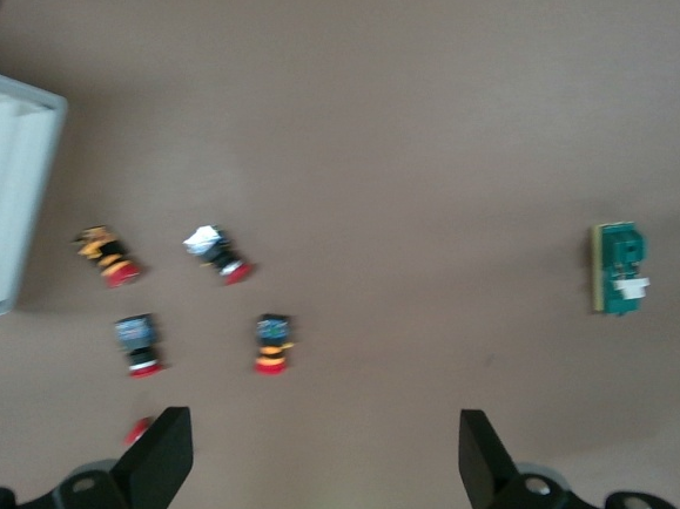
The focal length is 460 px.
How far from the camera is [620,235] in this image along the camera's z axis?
1.912 ft

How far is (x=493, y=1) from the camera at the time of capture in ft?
1.872

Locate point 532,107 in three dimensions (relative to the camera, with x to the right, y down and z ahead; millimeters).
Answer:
(253, -193, 591)

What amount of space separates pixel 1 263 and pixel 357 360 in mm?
465

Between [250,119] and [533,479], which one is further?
[250,119]

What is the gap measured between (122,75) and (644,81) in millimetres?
672

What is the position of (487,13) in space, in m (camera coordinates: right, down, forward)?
(0.188, -0.306, 0.572)

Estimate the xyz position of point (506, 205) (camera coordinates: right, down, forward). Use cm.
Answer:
(22.5, -6.6, 60.8)

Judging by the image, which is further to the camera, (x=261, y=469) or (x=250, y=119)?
(x=261, y=469)

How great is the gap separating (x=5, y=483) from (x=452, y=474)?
0.636 m

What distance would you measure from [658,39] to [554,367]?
0.462m

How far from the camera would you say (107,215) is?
0.594m

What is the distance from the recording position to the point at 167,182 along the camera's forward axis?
590 mm

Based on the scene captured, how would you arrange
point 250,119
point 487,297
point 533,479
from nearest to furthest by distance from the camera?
point 533,479 → point 250,119 → point 487,297

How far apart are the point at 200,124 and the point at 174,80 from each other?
0.201 ft

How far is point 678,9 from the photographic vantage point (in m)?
0.579

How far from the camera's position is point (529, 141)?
597 mm

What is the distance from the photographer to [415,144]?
0.593 meters

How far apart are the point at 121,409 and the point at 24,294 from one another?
0.200 meters

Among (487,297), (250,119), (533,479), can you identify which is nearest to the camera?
(533,479)

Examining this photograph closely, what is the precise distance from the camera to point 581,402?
65.3 cm

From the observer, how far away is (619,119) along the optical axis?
0.596 meters
